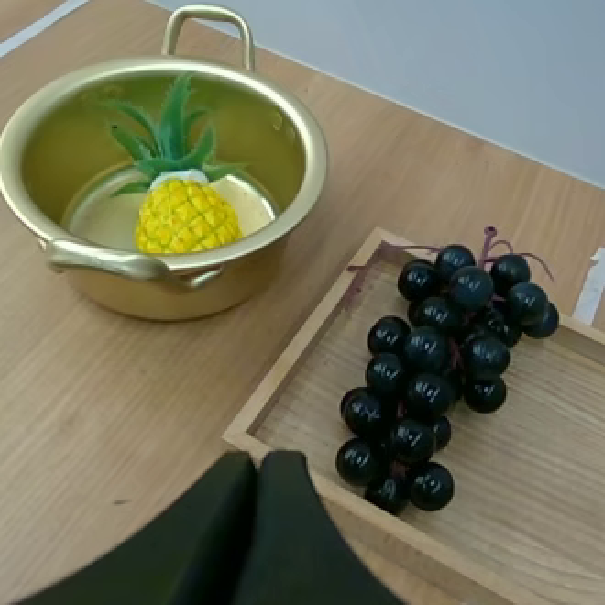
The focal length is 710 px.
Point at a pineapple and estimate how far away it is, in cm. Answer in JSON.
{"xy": [184, 217], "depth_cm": 35.7}
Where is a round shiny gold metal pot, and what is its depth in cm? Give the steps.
Position in the image: (54, 154)
Endpoints: (96, 67), (252, 293)
Span in pixels = √((252 − 96)² + (293 − 67)²) = 275 px
Physical span ≈ 15.7 cm
Depth = focal length × physical span ÷ span in pixels = 710 × 15.7 ÷ 275 = 40.5 cm
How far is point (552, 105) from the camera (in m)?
0.479
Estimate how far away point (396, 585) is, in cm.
31.1
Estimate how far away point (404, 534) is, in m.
0.303
